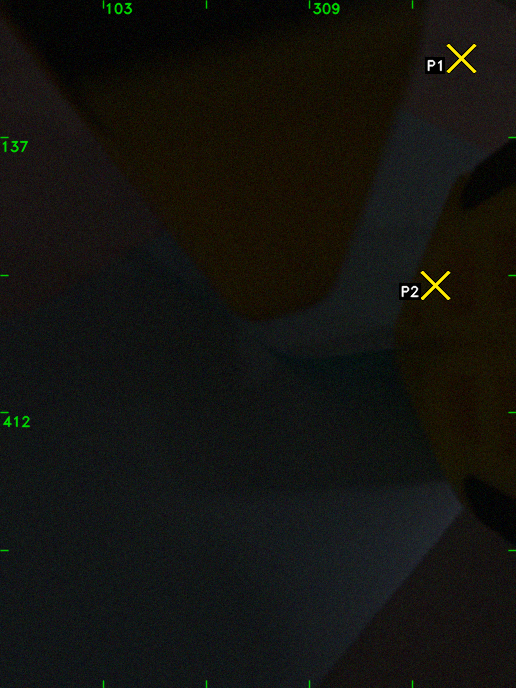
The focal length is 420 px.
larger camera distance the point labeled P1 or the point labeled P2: point labeled P1
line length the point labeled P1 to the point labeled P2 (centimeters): 14.3
